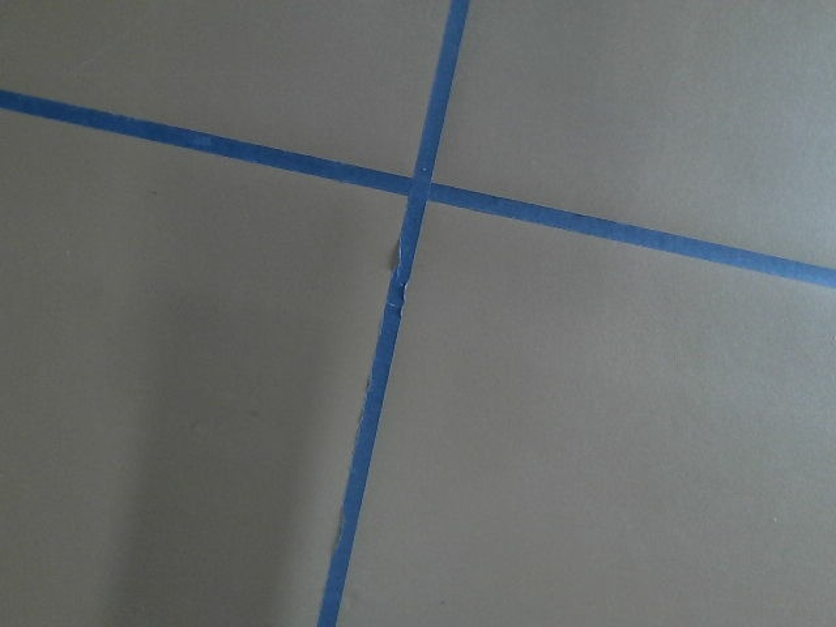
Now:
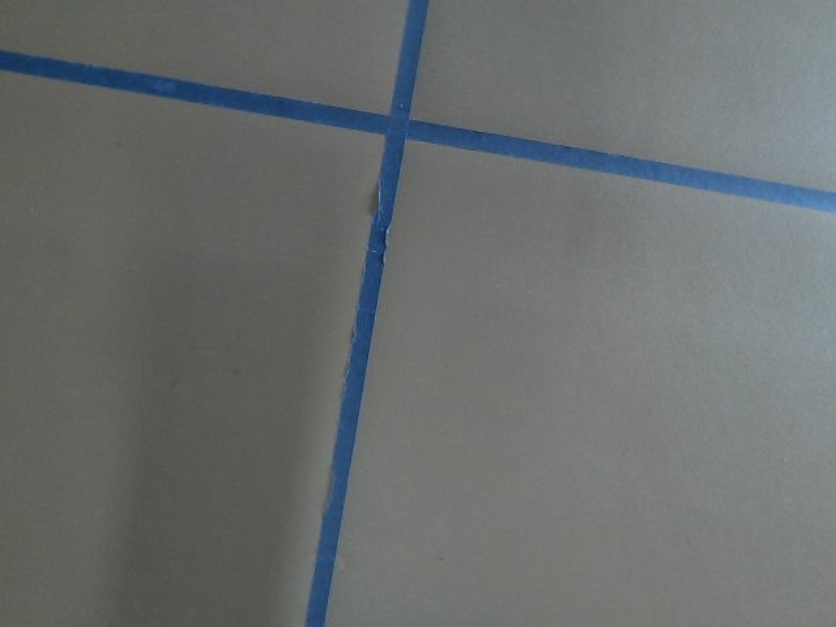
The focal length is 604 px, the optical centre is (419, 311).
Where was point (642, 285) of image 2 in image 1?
[644, 347]
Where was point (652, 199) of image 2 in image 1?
[657, 267]
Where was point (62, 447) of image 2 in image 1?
[82, 480]
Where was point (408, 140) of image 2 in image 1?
[429, 202]
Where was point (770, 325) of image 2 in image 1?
[764, 391]
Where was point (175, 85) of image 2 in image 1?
[212, 140]
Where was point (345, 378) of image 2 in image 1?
[359, 424]
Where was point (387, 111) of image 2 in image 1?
[410, 174]
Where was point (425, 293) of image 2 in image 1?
[439, 346]
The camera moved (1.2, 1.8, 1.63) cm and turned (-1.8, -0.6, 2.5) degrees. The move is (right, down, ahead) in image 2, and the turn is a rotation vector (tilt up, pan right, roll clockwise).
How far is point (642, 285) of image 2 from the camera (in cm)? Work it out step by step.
In image 1: (644, 347)
Lens distortion: small
Without the rotation = (644, 347) rotated by (1.8, 0.6, -2.5) degrees = (652, 318)
Disparity in y = 318 - 285 = 33 px
Pixels from centre = 318 - 311 = 7 px
Depth = (focal length * move down - pixels from centre * move ahead) / disparity = (604 * 1.8 - 7 * 1.63) / 33 = (1087.2 - 11.41) / 33 = 1075.79 / 33 = 32.6 cm
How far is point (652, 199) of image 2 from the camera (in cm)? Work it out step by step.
In image 1: (657, 267)
Lens distortion: small
Without the rotation = (657, 267) rotated by (1.8, 0.6, -2.5) degrees = (662, 237)
Disparity in y = 237 - 199 = 38 px
Pixels from centre = 237 - 311 = -74 px
Depth = (focal length * move down - pixels from centre * move ahead) / disparity = (604 * 1.8 - (-74) * 1.63) / 38 = (1087.2 - (-120.62)) / 38 = 1207.82 / 38 = 31.8 cm
